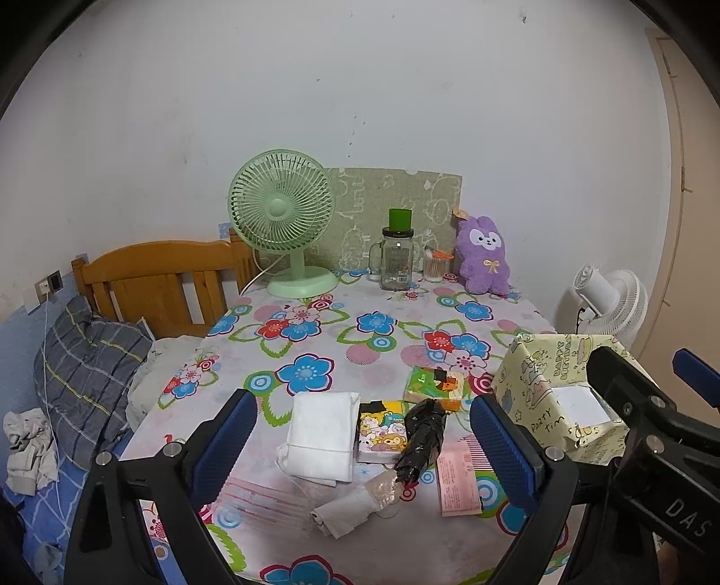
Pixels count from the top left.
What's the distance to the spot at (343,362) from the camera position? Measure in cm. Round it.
about 41 cm
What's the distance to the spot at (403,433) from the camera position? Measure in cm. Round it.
about 26 cm
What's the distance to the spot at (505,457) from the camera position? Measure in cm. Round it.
about 7 cm
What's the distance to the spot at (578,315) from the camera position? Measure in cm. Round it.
about 67 cm
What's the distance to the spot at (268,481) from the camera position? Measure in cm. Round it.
about 22 cm
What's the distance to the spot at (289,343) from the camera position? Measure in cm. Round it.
about 46 cm
